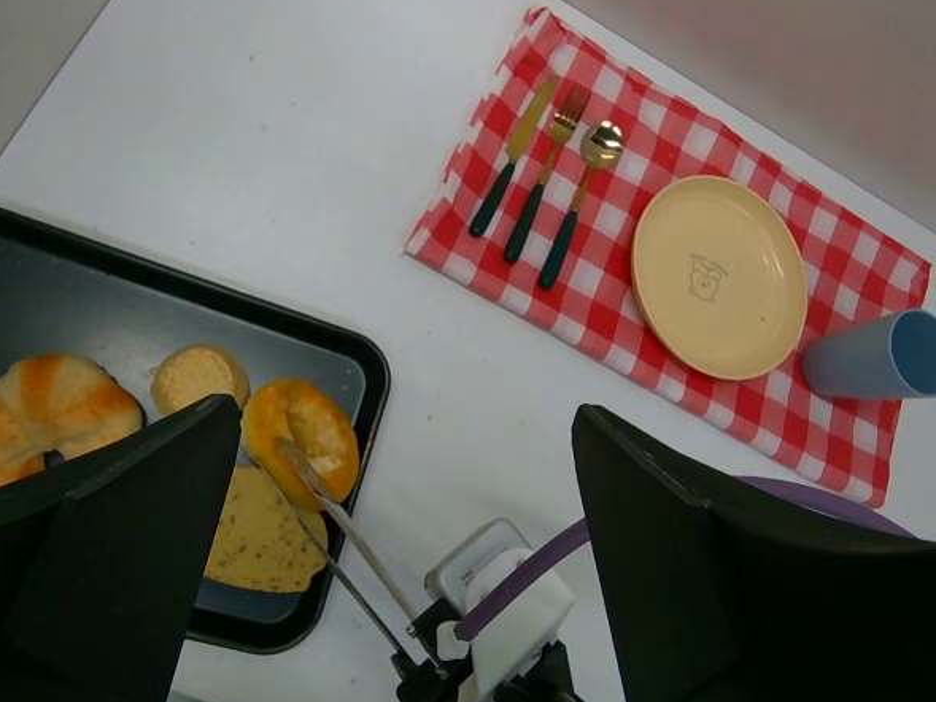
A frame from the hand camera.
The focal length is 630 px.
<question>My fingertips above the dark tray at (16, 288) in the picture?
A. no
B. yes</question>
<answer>A</answer>
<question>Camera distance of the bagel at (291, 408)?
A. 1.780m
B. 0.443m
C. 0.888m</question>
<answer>B</answer>
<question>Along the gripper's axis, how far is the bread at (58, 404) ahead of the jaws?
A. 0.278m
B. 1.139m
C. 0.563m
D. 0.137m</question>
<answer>D</answer>
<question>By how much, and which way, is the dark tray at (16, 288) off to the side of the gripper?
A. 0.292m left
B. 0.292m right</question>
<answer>A</answer>
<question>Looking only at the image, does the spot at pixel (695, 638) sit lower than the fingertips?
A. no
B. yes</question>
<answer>B</answer>
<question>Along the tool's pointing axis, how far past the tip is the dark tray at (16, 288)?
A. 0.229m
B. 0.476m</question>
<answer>A</answer>
